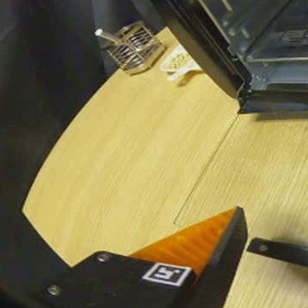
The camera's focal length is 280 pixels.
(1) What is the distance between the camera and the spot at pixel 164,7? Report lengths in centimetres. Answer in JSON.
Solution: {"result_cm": 24.3}
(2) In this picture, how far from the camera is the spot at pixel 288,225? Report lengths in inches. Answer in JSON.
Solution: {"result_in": 8.3}
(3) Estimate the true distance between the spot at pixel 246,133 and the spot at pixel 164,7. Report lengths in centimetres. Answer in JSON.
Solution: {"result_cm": 17.9}
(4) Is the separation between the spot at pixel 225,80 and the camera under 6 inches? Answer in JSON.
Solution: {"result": false}
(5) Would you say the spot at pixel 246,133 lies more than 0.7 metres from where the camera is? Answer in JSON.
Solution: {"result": false}
